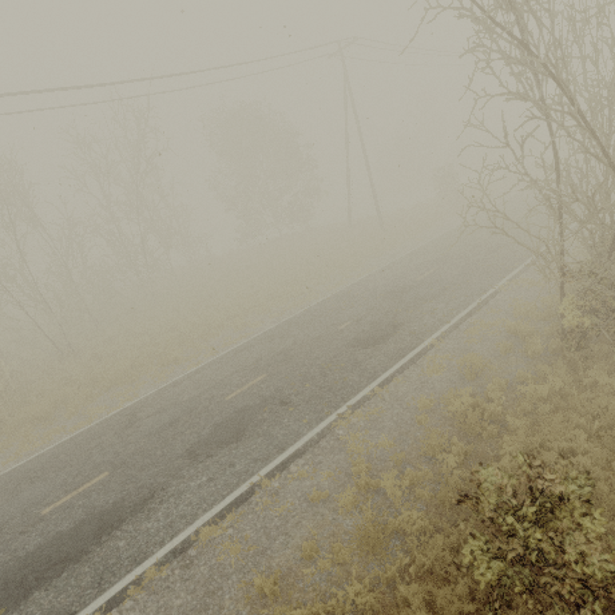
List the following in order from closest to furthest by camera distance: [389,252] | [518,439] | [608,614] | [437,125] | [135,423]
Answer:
[608,614] → [518,439] → [135,423] → [389,252] → [437,125]

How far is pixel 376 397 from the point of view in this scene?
1109 cm

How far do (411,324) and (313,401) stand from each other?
5.03 meters

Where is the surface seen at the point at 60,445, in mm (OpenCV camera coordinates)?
(-7317, 4164, 12919)

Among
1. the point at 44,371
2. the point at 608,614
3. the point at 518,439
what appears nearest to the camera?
the point at 608,614

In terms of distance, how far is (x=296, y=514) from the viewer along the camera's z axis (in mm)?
7998

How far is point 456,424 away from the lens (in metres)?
9.24

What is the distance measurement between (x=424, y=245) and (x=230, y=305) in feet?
37.3

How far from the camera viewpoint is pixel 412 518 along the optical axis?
7.11 meters

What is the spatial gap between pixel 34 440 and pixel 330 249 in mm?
19621

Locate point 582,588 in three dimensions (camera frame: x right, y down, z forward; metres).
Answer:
(3.24, 3.31, 4.53)

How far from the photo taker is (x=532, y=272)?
16.8m

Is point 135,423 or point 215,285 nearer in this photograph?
point 135,423

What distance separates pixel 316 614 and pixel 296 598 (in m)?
0.58

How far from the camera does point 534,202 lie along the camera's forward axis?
27282 mm

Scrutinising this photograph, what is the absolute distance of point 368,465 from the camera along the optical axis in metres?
8.54

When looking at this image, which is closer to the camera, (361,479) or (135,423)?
(361,479)

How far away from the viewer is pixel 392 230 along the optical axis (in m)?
30.2

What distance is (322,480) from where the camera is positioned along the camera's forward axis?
8.68 metres

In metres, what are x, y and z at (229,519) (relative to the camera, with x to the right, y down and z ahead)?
(-1.53, 4.18, 8.17)

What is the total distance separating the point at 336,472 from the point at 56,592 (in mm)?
5511

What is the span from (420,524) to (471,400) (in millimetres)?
3294

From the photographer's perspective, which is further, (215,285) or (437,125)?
(437,125)
